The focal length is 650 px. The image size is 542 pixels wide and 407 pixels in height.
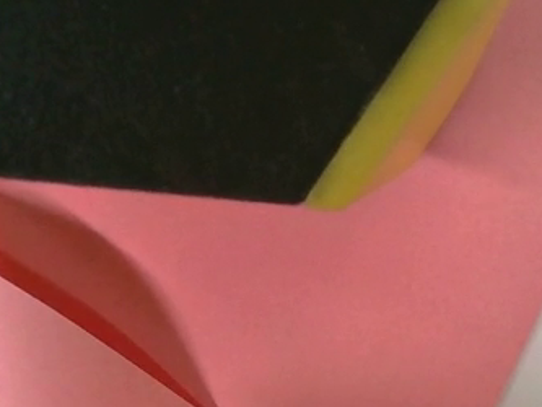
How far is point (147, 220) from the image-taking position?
0.357ft

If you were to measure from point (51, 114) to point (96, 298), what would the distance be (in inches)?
2.61

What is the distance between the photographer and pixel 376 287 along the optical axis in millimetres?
100

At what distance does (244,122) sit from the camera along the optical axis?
0.170ft

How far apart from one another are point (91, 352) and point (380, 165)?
2.49 inches

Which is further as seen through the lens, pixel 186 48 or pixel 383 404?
pixel 383 404

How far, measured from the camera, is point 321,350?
99 millimetres

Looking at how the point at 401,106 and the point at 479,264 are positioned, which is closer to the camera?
the point at 401,106

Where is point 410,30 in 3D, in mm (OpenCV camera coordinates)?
(12, -14, 55)

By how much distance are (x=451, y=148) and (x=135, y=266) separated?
5.5 centimetres

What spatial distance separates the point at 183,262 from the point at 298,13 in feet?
0.207

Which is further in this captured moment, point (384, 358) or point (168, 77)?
point (384, 358)

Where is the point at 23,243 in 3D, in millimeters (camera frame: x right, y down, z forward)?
(-43, 7, 110)

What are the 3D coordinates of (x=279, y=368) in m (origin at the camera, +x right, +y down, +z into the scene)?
(0.001, 0.026, 0.099)

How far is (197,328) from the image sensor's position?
0.102 meters

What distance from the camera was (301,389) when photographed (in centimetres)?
9.7

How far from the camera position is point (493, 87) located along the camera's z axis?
0.107 m

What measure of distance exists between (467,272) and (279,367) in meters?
0.033

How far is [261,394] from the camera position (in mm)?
98

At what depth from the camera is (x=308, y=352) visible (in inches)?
3.89
